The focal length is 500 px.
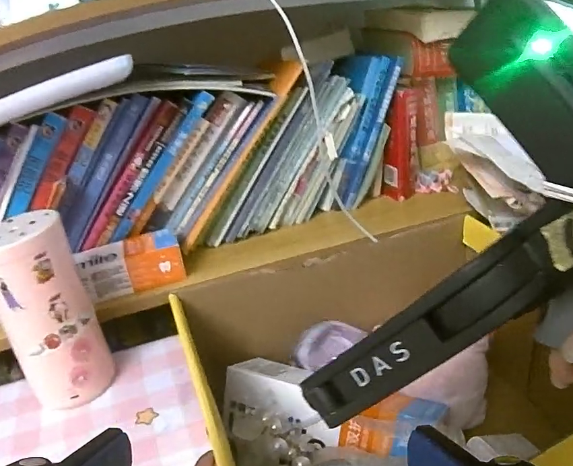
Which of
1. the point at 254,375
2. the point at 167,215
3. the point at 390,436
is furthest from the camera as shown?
the point at 167,215

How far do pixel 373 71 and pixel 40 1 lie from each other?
0.377 meters

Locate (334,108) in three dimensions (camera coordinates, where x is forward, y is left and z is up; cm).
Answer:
(56.8, -5.5, 14.4)

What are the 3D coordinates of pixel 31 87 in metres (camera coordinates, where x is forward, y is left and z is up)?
(0.369, 0.207, 0.128)

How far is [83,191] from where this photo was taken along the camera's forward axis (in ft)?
1.667

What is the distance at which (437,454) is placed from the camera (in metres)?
0.111

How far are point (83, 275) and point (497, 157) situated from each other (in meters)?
0.430

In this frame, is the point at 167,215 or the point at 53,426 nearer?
the point at 53,426

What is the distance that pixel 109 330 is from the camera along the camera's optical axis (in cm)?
50.5

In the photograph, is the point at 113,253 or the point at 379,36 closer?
the point at 113,253

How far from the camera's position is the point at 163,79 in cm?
50.2

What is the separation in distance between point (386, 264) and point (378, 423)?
13.3 cm

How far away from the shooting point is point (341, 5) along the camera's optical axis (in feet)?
2.059

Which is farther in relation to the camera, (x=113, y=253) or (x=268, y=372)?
(x=113, y=253)

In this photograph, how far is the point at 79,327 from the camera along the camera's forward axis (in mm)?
397

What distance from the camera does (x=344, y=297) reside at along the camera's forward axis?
37.0 centimetres

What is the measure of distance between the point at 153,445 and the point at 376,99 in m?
0.451

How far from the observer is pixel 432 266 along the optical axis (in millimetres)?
385

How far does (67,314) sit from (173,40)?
1.097 feet

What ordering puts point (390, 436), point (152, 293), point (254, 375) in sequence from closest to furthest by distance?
point (390, 436) → point (254, 375) → point (152, 293)

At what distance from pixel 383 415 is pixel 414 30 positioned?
478mm

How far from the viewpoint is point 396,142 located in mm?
610

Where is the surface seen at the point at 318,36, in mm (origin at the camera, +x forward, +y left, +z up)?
(606, -41, 252)
